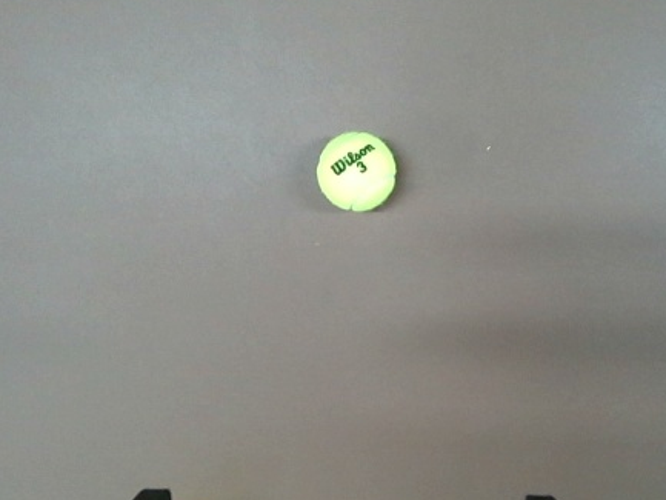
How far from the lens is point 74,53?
57.9 centimetres

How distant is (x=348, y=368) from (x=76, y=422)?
0.290 metres

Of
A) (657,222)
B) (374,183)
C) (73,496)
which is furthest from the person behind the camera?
(73,496)

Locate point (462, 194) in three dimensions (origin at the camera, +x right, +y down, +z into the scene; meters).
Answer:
(0.122, -0.052, 0.558)

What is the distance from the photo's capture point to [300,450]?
606mm

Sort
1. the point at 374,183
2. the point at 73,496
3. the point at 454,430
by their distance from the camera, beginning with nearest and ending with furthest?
the point at 374,183 < the point at 454,430 < the point at 73,496

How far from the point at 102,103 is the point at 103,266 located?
153 millimetres

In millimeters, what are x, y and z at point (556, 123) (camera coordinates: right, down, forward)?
(205, -116, 541)

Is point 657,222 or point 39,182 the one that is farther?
point 39,182

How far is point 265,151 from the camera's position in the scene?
572mm

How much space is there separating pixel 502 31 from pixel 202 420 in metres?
0.473

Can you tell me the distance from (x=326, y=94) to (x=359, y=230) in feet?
0.415

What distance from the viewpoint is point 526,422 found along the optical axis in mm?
578

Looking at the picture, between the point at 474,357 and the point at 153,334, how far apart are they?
0.321 m

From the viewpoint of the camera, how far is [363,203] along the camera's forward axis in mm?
519

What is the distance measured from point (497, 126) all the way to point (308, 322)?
0.257 metres

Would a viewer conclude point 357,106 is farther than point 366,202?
Yes

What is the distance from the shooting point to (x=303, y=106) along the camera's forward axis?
0.563 m

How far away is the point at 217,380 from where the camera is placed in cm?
60.6

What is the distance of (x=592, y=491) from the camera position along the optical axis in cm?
58.0

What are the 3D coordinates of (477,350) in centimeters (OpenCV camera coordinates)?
(14.3, 9.9, 57.4)

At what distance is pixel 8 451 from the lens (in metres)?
0.640
